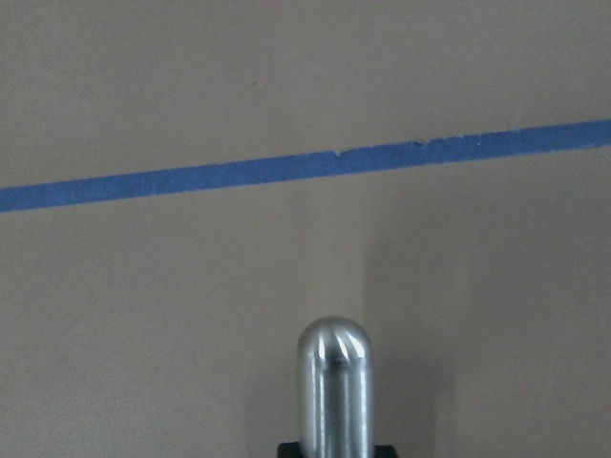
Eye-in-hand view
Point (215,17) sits 17.2cm from the camera.
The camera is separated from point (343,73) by 17.2cm.
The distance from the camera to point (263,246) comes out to 18.0cm.
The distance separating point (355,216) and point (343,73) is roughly 5.5cm.
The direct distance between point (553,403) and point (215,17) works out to 20.4cm.
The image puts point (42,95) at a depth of 17.9cm.
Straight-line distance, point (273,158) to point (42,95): 9.7cm.
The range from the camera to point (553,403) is 17.8cm.
